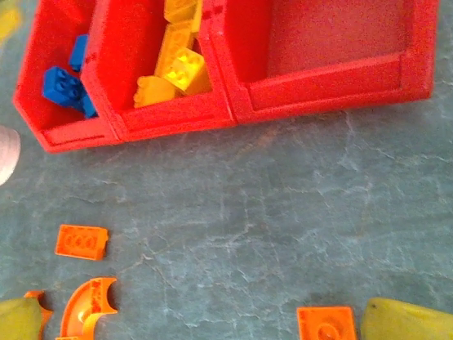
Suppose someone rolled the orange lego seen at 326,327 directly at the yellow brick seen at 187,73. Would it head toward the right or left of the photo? Left.
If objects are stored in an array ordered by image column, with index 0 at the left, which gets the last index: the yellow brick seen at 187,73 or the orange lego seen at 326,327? The orange lego.
